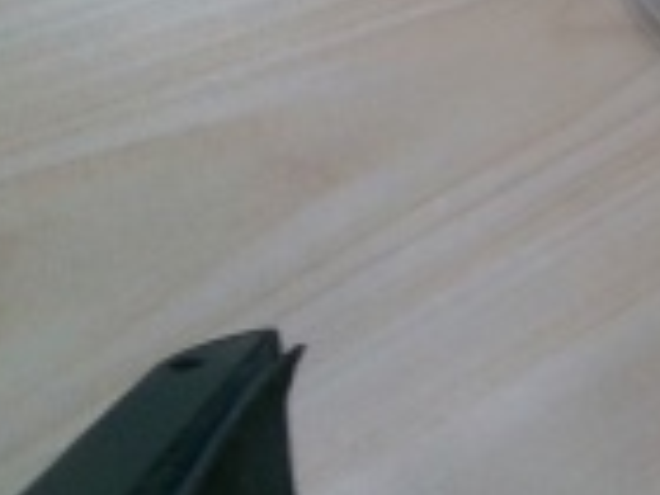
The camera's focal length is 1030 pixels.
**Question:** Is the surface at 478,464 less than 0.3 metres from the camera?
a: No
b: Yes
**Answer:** b

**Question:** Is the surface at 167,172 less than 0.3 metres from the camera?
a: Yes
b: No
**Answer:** a

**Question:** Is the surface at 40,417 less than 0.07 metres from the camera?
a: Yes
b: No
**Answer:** b

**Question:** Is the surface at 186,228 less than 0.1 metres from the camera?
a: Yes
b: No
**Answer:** b

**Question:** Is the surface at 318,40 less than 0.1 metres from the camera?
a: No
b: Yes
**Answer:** a

